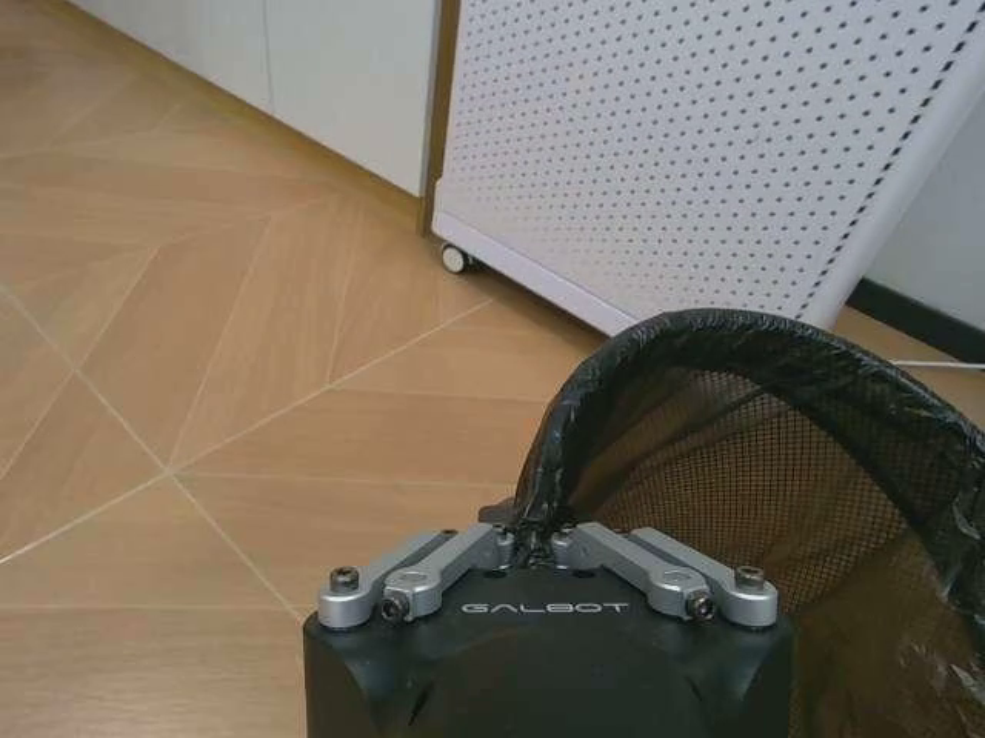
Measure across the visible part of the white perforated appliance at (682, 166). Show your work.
Physical size ≈ 58.7 cm
Opposite edges: (445, 166), (931, 166)
Size in pixels = 931 - 445 = 486 px
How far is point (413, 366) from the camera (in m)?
0.798
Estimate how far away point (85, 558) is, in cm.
53.9
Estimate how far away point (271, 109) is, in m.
1.144
